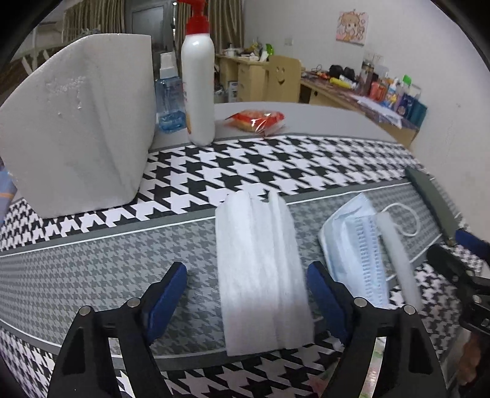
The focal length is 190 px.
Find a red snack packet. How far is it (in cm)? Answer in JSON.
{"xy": [264, 123], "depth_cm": 24.1}
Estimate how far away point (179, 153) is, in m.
0.217
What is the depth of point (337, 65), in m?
0.819
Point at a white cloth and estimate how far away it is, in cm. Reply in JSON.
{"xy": [266, 313], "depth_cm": 10.0}
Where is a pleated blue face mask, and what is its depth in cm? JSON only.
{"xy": [348, 237], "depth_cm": 11.4}
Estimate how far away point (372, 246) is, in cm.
10.3
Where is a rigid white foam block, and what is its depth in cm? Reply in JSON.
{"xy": [87, 162], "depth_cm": 10.9}
